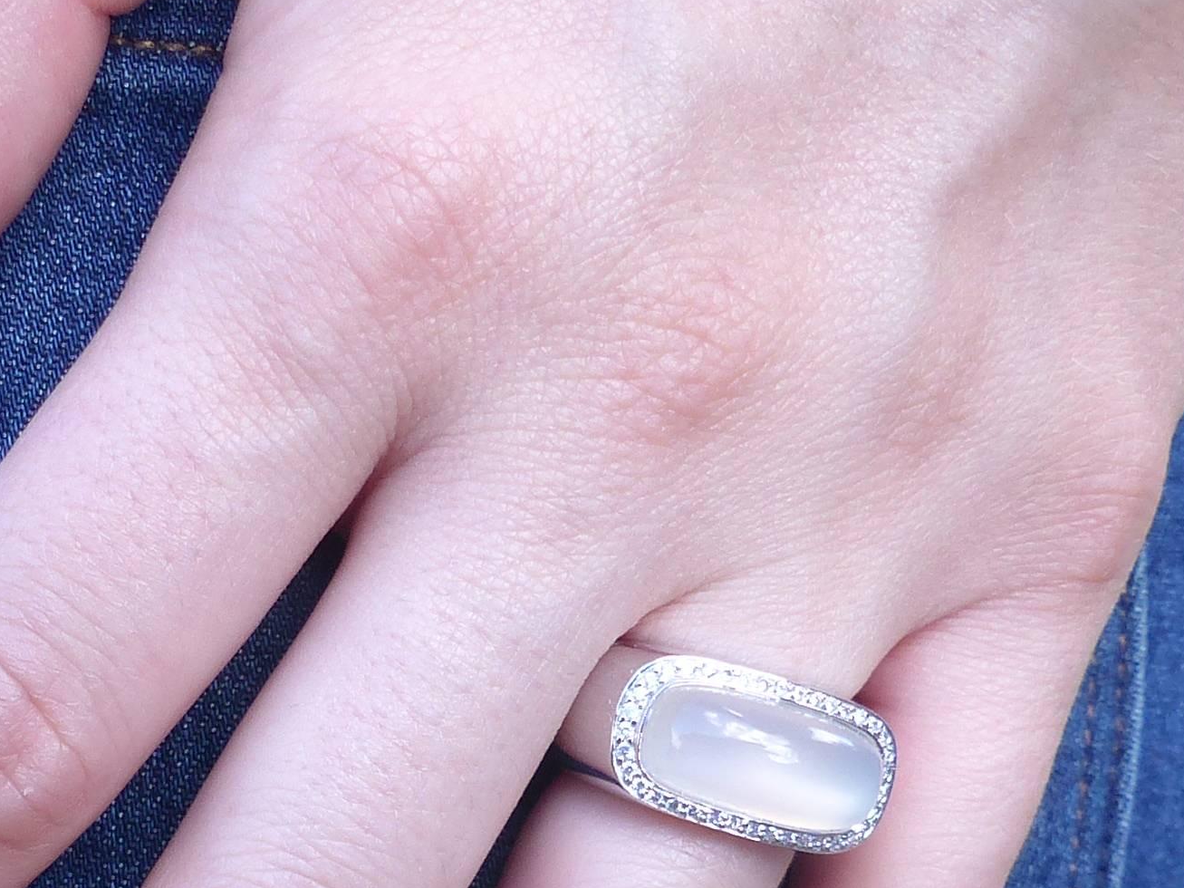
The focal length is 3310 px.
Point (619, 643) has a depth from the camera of 248 mm.
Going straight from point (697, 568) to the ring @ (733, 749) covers 14 mm.
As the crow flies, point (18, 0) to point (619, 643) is 64 mm.
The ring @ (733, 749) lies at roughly 246 mm from the camera.
